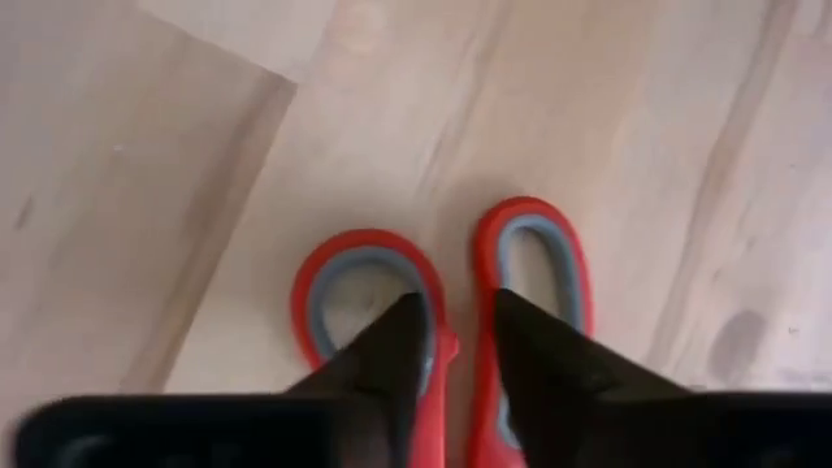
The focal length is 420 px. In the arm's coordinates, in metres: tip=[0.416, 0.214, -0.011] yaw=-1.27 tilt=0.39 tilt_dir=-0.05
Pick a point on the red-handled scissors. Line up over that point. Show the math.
Red-handled scissors: pixel (436, 306)
Going straight down, the gripper lands at: (464, 306)
Gap right in the image ≈ -0.010 m
Gap up in the image ≈ 0.002 m
Image right, in the arm's axes = (cos(yaw), sin(yaw)) = (cos(-1.27), sin(-1.27)) = (0.296, -0.955)
Image up, in the arm's axes = (-sin(yaw), cos(yaw)) = (0.955, 0.296)
Move = gap right × image right + gap up × image up = -0.010 × (0.296, -0.955) + 0.002 × (0.955, 0.296) = (-0.001, 0.010) m
Target = tip + move = (0.416, 0.214) + (-0.001, 0.010) = (0.415, 0.224) m
Length of the move = √((-0.001)² + 0.010²) = 0.010 m
Lined up to begin with (within 0.02 m)? 0.010 < 0.02, so yes
